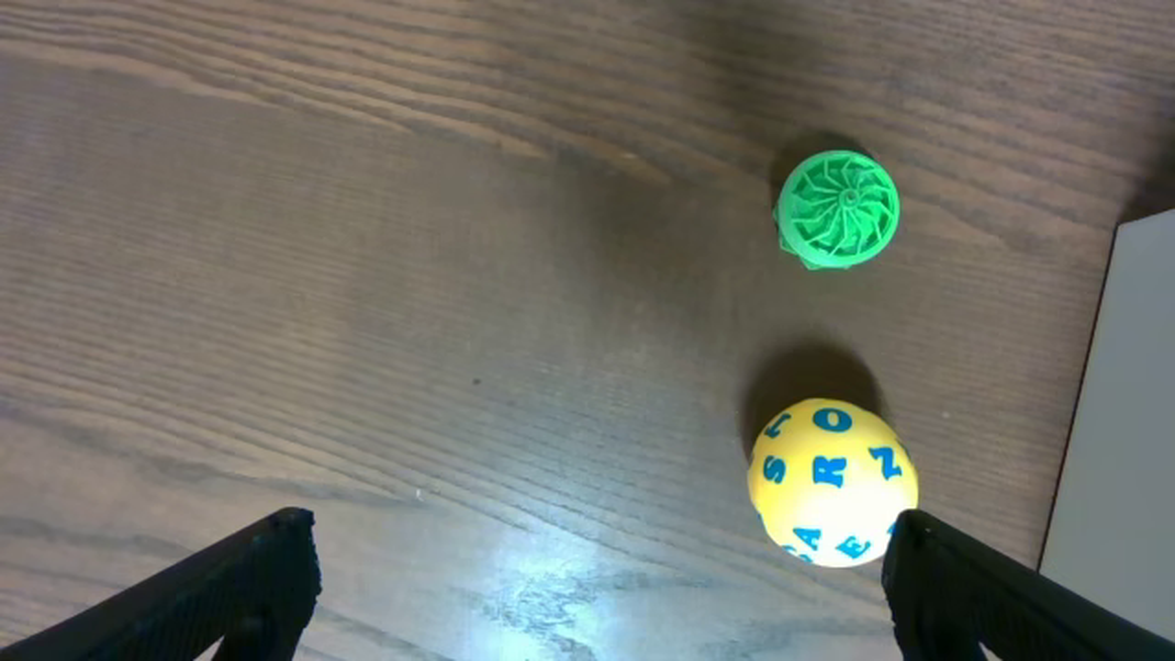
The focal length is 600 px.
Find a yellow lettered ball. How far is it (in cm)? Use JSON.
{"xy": [834, 476], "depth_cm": 21.8}
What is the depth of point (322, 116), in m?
0.31
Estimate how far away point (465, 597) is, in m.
0.29
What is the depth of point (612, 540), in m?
0.28
